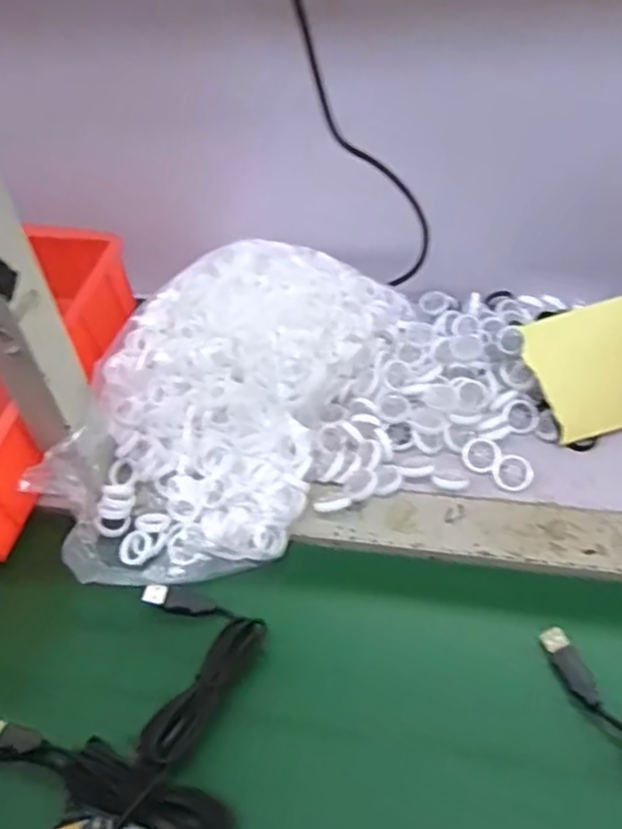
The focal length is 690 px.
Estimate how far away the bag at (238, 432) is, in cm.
54.0
